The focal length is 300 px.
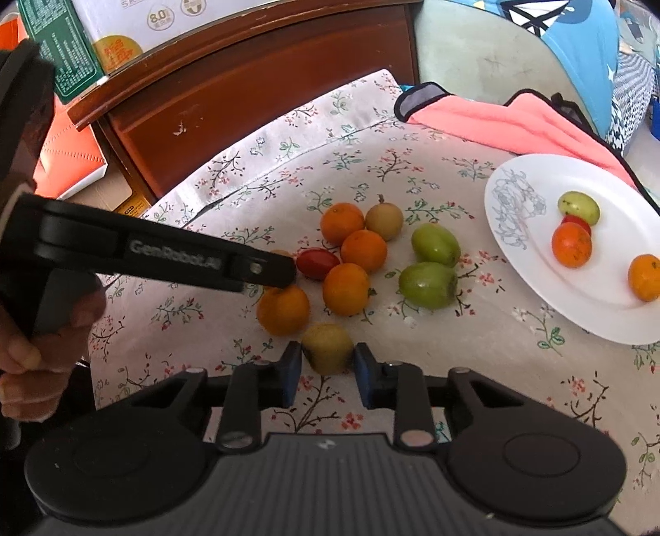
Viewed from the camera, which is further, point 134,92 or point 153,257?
point 134,92

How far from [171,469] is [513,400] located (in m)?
0.082

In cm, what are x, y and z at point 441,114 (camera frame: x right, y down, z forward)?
(12.9, -18.1, 29.1)

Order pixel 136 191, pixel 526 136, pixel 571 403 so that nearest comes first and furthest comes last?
pixel 571 403 < pixel 526 136 < pixel 136 191

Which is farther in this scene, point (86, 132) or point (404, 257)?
point (86, 132)

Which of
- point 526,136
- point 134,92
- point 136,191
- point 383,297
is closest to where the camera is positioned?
point 383,297

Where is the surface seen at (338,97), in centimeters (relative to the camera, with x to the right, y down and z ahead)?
(1.7, -22.7, 34.2)

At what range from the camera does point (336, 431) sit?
0.494ft

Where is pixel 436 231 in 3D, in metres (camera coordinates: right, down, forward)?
(0.070, -0.029, 0.184)

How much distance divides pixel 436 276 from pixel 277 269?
0.087m

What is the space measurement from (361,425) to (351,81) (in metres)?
0.410

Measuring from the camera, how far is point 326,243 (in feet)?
0.762

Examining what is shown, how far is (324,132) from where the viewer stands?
340 mm

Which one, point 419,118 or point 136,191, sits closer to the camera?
point 419,118

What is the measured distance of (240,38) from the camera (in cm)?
24.2

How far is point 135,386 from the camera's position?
19.1 centimetres

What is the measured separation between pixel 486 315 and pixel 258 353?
0.472 feet

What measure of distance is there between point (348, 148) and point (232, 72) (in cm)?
16.0

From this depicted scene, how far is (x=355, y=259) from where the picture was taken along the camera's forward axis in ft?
0.637

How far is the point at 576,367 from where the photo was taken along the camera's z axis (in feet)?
0.423

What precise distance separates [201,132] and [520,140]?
35.0 cm

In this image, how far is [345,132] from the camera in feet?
1.123

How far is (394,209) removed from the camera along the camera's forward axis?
0.211m
